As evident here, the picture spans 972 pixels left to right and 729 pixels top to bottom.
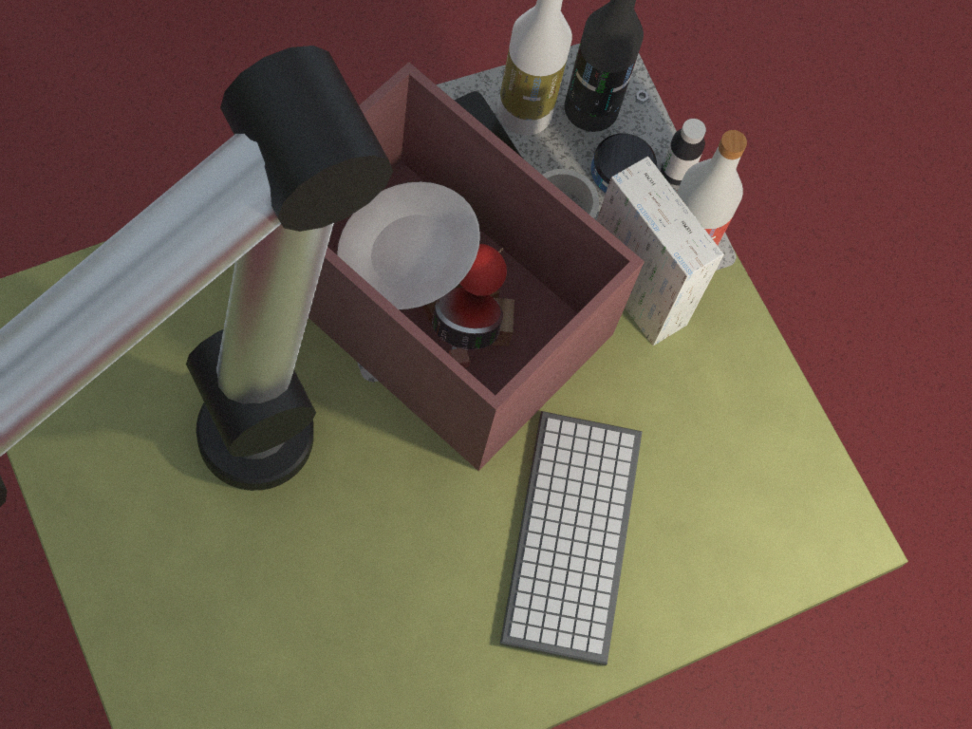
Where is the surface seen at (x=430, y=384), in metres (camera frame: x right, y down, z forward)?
(-0.066, 0.024, 1.941)

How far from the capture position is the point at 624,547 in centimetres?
201.1

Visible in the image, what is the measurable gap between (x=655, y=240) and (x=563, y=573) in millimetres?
416

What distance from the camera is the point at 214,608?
76.70 inches

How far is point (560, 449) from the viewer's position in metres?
2.046

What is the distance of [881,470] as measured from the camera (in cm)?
280.8

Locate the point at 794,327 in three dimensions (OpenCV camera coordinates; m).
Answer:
(0.543, -0.064, 2.894)

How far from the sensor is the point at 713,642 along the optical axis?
1.990 m

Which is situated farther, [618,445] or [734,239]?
[734,239]

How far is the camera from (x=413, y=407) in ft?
6.726

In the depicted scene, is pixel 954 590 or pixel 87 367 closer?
pixel 87 367

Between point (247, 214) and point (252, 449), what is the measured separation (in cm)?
54.8

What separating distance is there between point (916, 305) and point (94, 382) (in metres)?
1.547

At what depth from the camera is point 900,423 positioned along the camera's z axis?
2844mm

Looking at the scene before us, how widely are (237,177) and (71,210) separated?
61.30 inches

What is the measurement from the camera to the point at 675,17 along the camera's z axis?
3.115 meters
